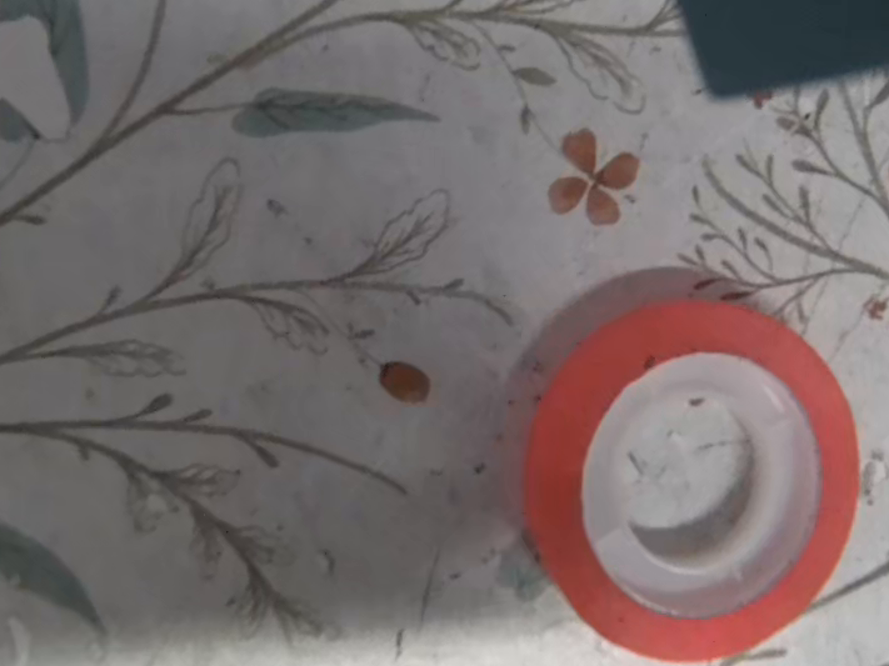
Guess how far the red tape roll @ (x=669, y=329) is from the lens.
5.2 in.
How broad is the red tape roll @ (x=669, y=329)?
2.1 in.
